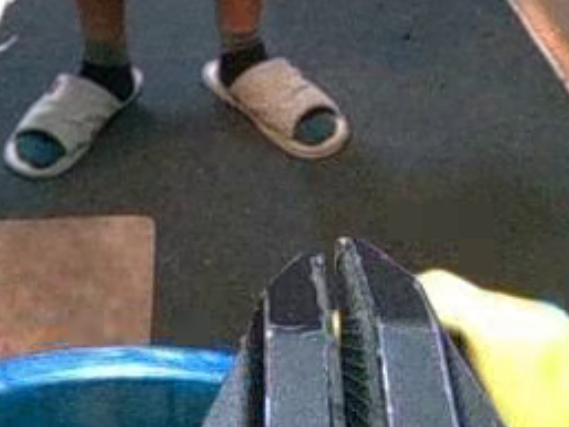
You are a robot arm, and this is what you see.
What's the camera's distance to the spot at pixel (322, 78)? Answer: The depth is 142.4 cm.
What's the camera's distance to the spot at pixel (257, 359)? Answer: The depth is 8.9 cm.
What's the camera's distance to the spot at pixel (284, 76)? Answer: The depth is 128.7 cm.
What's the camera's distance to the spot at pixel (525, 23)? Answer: The depth is 157.3 cm.
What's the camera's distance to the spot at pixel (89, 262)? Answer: The depth is 109.1 cm.
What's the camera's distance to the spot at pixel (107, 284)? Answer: The depth is 106.1 cm.
